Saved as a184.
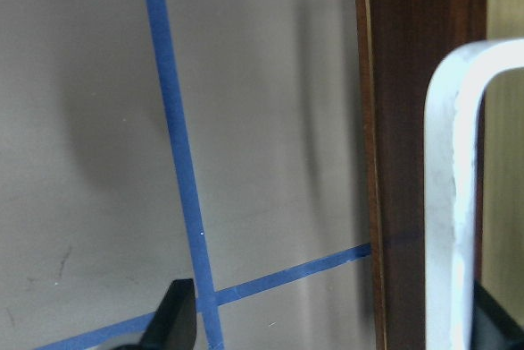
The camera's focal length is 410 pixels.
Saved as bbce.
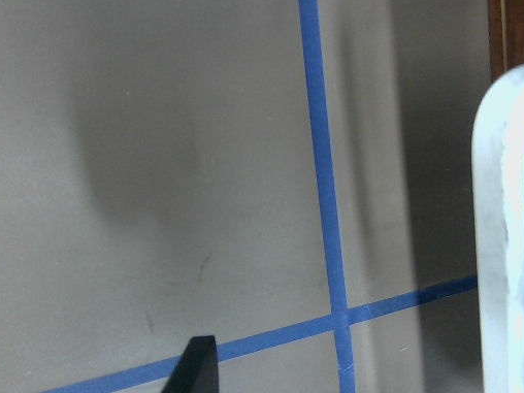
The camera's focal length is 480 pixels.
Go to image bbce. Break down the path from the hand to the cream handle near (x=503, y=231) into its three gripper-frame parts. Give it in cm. right 3.5 cm, up 4.6 cm and back 3.0 cm
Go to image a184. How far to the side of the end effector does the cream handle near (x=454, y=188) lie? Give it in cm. right 3.9 cm
